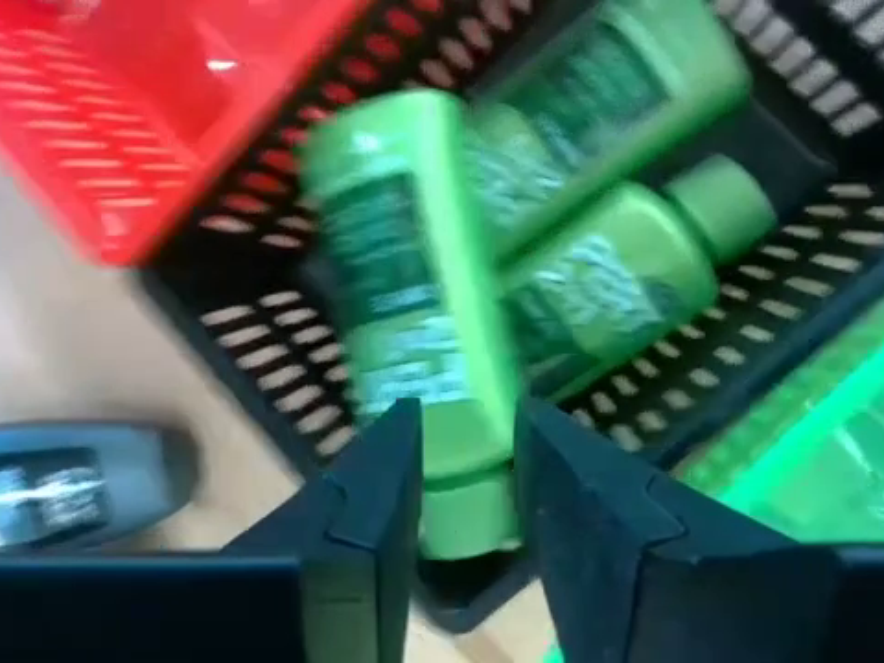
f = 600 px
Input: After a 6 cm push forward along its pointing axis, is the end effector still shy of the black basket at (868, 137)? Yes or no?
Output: No.
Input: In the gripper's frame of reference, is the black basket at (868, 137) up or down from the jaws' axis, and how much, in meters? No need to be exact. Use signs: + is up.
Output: 0.05
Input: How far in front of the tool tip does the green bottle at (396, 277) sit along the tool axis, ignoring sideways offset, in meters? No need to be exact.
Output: 0.02
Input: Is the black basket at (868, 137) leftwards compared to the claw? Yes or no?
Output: No.
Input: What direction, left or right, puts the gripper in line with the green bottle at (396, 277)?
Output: left
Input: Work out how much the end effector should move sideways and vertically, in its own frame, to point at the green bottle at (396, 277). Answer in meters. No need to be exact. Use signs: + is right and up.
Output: (-0.02, 0.02)
